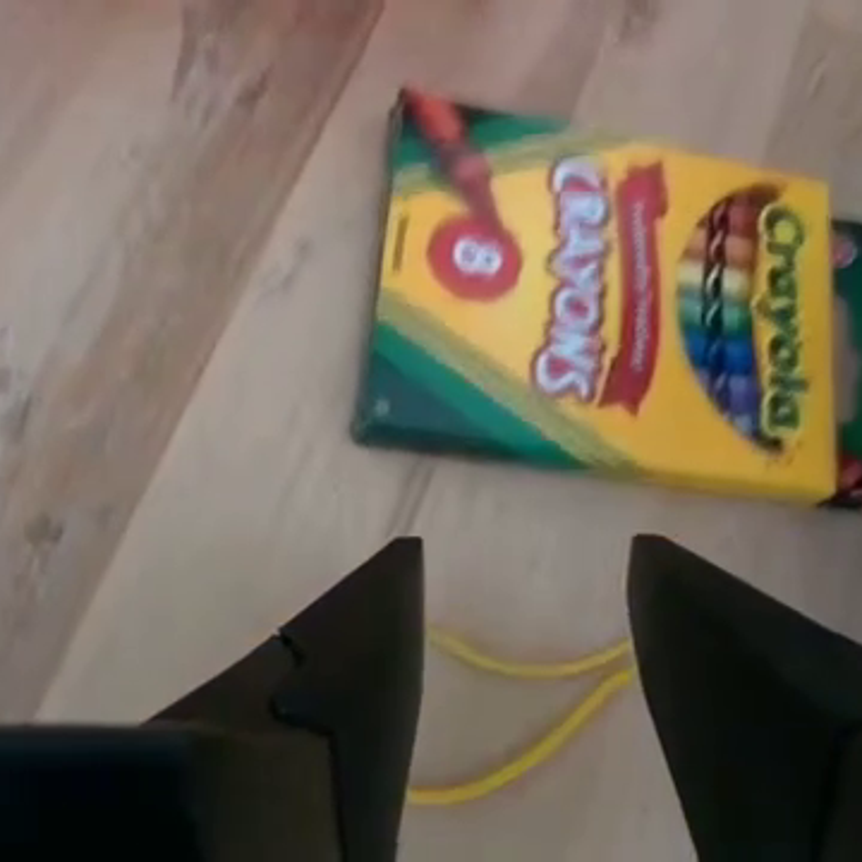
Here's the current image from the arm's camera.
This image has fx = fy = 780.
Prompt: Someone directly behind the camera, looking where it looks, wants to face the yellow Crayola crayon pack. Should they turn left or right?
A: right B: left
Response: A

Prompt: To shove the yellow Crayola crayon pack toward the middle of the image, which side of it do you press on, right or left?
A: left B: right
Response: B

